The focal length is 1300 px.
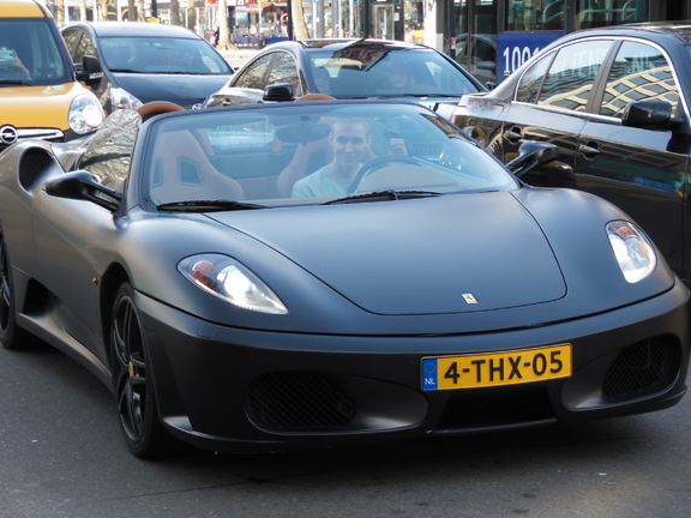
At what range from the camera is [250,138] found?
203 inches

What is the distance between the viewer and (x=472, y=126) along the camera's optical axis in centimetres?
821

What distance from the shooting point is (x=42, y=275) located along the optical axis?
5552 millimetres

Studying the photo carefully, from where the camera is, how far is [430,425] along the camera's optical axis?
3862mm

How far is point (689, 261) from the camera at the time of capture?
611 cm

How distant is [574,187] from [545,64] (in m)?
1.11

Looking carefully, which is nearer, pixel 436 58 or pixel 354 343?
pixel 354 343

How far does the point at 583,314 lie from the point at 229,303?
108 centimetres

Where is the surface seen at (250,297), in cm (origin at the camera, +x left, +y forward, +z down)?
(29, 395, 12)

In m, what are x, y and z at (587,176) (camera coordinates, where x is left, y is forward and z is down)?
(-1.28, 6.87, -0.43)

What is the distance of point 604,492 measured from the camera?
3.91m

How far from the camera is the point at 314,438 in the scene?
3.88 meters

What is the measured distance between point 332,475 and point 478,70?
16.7 meters

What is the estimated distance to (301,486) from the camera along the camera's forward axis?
4034 mm

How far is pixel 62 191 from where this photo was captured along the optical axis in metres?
4.81

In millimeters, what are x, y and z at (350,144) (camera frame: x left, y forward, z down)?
(-22, 5176, -457)

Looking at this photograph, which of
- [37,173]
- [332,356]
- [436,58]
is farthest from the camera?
[436,58]

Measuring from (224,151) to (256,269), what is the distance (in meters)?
1.15

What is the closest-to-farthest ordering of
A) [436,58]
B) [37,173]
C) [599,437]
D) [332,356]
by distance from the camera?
[332,356], [599,437], [37,173], [436,58]

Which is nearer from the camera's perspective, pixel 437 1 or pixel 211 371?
pixel 211 371

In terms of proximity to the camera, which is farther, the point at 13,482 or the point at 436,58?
the point at 436,58

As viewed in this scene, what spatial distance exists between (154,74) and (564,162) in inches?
332

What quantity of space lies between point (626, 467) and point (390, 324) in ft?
3.11
